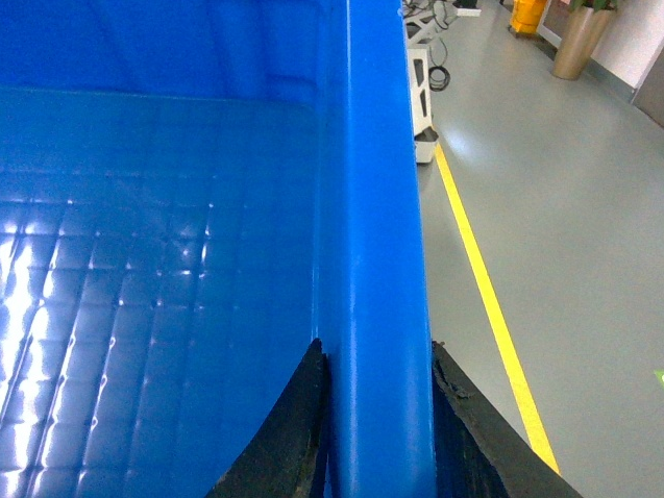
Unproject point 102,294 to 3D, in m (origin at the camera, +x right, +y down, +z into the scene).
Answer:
(-0.128, 0.026, 0.234)

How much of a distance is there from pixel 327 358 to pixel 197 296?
0.562 feet

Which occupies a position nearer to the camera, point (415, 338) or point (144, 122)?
point (415, 338)

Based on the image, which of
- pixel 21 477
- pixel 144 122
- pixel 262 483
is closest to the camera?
pixel 262 483

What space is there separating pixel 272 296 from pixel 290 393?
0.535 feet

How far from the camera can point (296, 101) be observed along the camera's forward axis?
0.941ft

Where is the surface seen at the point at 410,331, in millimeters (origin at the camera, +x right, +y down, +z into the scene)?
(14, 15, 76)

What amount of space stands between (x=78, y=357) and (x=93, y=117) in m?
0.155

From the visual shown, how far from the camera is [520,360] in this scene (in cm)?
123.5

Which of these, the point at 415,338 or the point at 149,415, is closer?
the point at 415,338

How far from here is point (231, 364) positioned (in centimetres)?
22.0

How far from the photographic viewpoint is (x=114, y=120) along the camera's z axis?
10.81 inches

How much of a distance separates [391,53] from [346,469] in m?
0.091

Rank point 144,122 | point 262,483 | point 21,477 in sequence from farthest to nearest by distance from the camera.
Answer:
point 144,122
point 21,477
point 262,483

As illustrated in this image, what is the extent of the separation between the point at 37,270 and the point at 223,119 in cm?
14.4

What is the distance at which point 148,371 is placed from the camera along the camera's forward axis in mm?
218

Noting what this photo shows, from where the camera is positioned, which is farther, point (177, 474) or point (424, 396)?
point (177, 474)

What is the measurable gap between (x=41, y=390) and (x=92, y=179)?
125 mm

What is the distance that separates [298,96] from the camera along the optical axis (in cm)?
28.3

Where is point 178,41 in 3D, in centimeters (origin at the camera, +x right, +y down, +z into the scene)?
(-8.8, -12.0, 24.3)

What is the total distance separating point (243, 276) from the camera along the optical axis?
24.1cm

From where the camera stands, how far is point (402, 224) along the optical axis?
0.083 m

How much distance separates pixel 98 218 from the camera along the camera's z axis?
9.90 inches
